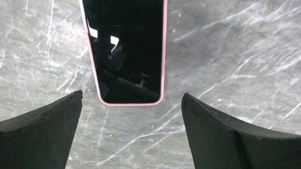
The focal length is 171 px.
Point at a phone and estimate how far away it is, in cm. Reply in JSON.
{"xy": [125, 39], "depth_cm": 16.5}
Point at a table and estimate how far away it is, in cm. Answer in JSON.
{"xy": [244, 39], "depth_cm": 17.4}
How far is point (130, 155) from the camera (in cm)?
27.5
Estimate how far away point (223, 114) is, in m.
0.096
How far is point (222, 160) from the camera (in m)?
0.077
